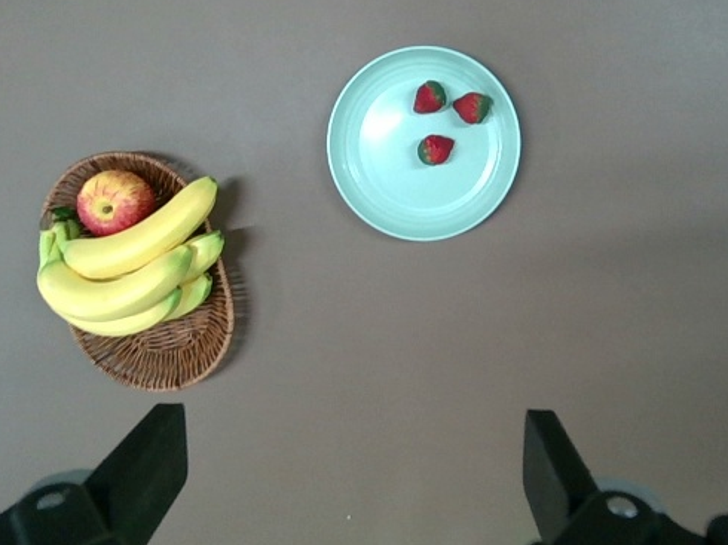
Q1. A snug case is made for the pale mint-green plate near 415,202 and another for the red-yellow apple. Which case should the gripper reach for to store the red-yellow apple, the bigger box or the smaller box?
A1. the smaller box

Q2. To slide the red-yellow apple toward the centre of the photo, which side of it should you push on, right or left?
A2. left

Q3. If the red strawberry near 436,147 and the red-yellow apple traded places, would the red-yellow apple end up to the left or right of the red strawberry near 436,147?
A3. right

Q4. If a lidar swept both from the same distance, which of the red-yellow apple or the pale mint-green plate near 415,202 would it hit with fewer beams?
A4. the red-yellow apple

